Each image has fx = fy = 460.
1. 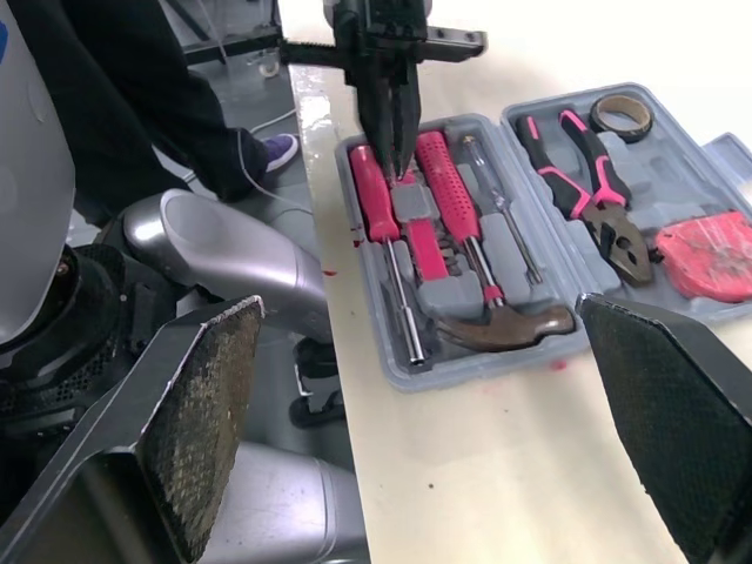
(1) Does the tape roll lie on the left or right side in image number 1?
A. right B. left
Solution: A.
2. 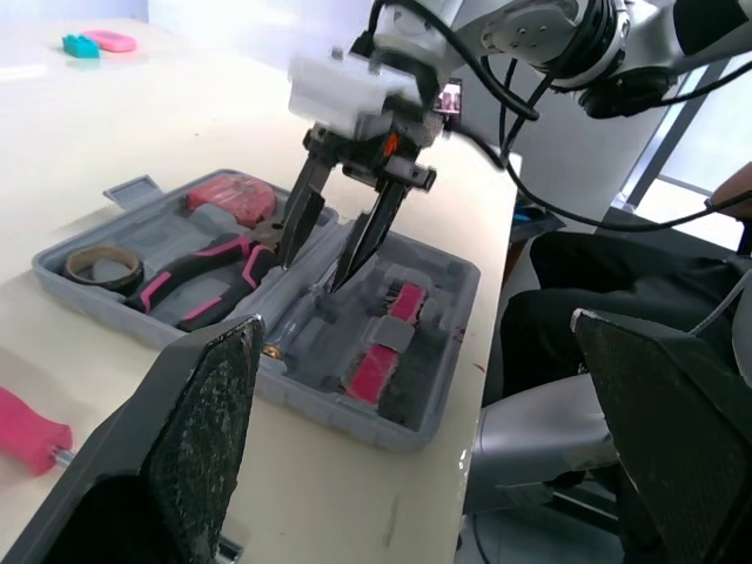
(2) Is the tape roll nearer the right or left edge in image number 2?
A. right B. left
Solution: B.
